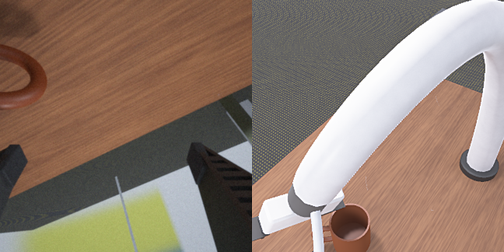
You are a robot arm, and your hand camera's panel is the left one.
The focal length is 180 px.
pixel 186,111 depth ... 29 centimetres
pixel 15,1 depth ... 11 centimetres
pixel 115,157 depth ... 261 centimetres
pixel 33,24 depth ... 13 centimetres
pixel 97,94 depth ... 20 centimetres
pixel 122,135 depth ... 30 centimetres
